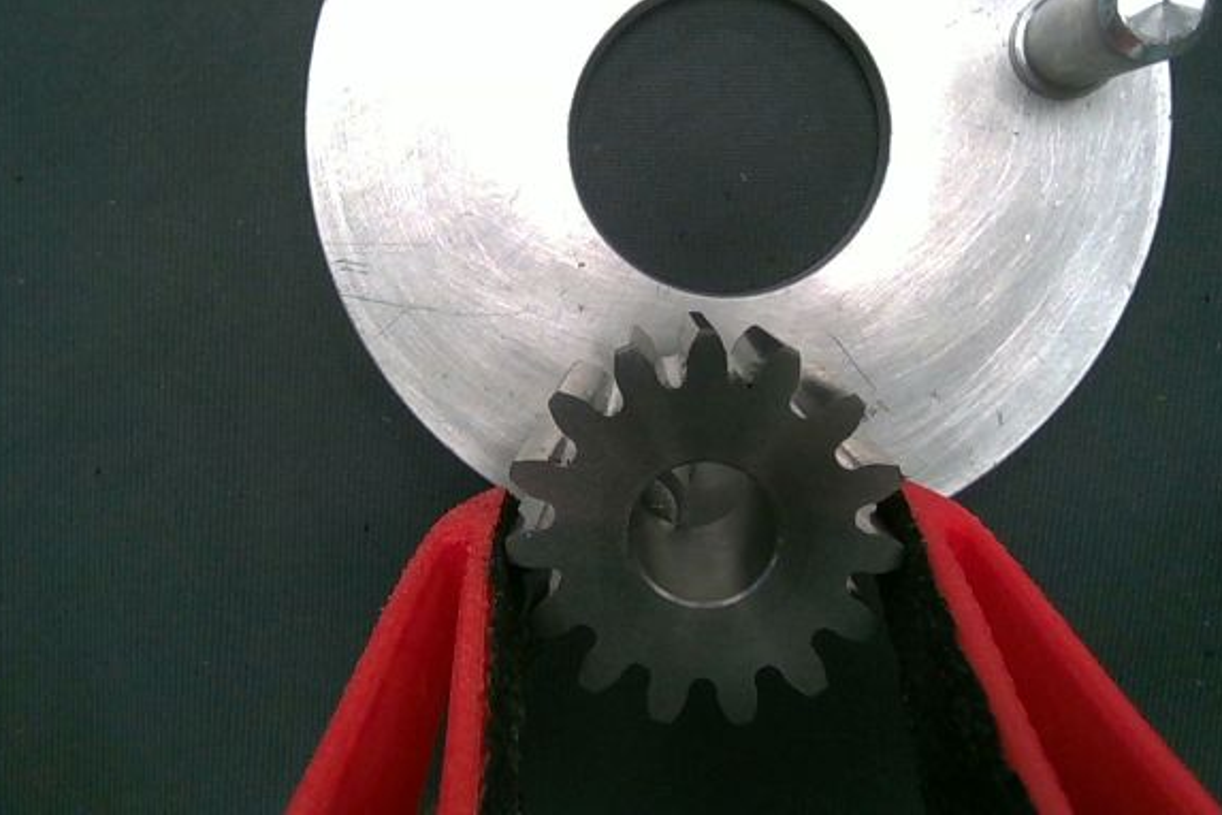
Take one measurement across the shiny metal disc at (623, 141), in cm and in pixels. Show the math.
Physical size ≈ 13.8 cm
Endpoints: (310, 141), (1167, 141)
Size in the image = 1167 - 310 = 857 px
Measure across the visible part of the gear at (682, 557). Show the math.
Physical size ≈ 4.0 cm
Endpoints: (592, 688), (807, 377)
Size in the image = sqrt((807 - 592)^2 + (688 - 377)^2) = 378 px
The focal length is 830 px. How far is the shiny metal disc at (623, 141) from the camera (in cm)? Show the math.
Distance = focal length * physical size / size in the image = 830 * 13.8 / 857 = 13.4 cm
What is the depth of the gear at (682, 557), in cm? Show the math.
Distance = focal length * physical size / size in the image = 830 * 4.0 / 378 = 8.8 cm
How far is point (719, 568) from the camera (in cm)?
9.0
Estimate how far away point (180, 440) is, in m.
0.147
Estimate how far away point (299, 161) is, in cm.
14.1
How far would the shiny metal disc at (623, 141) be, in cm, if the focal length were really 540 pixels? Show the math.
Distance = focal length * physical size / size in the image = 540 * 13.8 / 857 = 8.7 cm
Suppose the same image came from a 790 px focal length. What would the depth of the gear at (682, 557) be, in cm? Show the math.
Distance = focal length * physical size / size in the image = 790 * 4.0 / 378 = 8.4 cm
